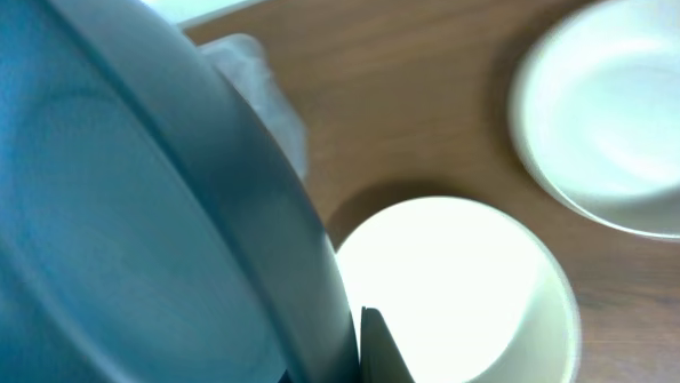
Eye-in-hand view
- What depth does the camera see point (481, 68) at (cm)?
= 38.6
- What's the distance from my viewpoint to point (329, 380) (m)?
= 0.063
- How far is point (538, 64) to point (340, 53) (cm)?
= 21.9
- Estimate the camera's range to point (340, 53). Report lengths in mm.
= 446
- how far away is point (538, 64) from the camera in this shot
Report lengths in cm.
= 32.6
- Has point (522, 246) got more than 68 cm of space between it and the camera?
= no
